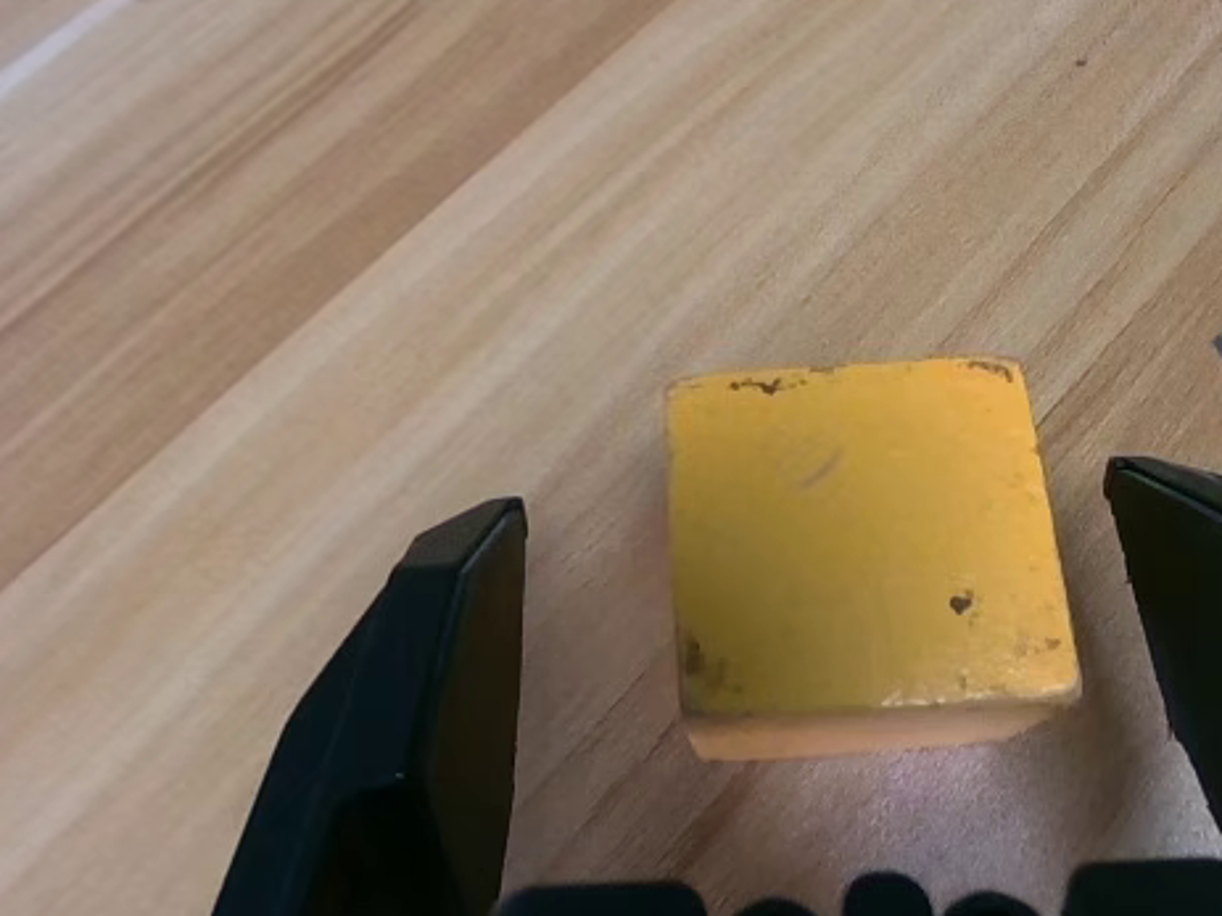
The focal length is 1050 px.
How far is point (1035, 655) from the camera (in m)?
0.10
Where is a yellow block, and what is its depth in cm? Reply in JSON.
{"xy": [869, 597], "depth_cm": 10.6}
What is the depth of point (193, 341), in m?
0.17
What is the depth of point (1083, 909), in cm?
6.0
